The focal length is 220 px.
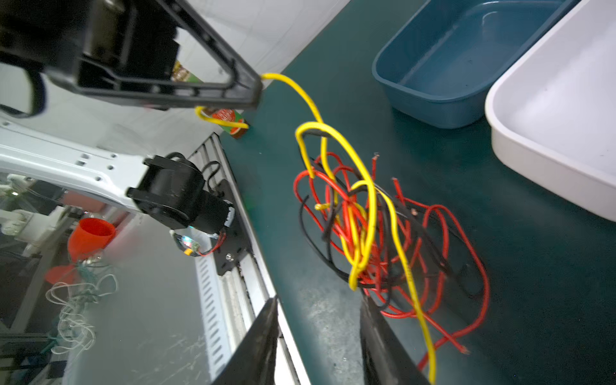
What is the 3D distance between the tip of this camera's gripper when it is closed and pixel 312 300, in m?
0.193

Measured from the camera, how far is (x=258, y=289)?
0.312 meters

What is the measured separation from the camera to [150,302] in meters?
0.420

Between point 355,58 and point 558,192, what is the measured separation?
39.2 centimetres

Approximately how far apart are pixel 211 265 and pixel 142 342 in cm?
17.3

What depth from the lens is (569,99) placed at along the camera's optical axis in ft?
0.745

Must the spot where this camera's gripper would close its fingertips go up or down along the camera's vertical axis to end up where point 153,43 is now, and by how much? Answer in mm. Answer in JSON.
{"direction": "up", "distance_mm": 122}

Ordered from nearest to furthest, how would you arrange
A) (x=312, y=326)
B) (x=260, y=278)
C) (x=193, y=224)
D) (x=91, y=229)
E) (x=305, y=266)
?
(x=312, y=326)
(x=305, y=266)
(x=260, y=278)
(x=193, y=224)
(x=91, y=229)

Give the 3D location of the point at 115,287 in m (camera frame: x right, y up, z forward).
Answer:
(-0.483, -0.226, 0.511)

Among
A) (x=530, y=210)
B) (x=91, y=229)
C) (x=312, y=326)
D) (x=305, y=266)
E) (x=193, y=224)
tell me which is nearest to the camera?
(x=530, y=210)

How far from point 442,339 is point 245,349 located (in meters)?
0.201

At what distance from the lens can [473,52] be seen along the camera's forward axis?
0.312m

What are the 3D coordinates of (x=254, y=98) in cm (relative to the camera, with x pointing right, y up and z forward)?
(-3.4, 4.3, 11.3)

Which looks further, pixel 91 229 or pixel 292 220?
pixel 91 229

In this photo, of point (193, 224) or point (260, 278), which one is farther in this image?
point (193, 224)

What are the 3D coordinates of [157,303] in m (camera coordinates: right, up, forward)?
(-0.307, -0.210, 0.409)

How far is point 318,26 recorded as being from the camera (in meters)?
0.626

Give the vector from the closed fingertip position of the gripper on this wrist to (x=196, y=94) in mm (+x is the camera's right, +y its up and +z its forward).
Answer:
(-61, 94, 15)

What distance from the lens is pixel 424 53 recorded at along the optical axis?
35.2cm

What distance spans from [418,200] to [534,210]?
101 millimetres

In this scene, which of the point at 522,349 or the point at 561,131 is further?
the point at 561,131

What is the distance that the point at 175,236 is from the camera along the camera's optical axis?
429mm

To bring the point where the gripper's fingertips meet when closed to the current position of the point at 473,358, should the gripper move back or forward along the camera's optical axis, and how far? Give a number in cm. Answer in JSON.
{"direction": "forward", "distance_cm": 8.4}

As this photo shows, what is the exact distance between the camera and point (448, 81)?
31.1 cm

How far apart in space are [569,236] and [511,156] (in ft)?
0.252

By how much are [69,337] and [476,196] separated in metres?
0.847

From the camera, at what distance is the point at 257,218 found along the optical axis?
15.14 inches
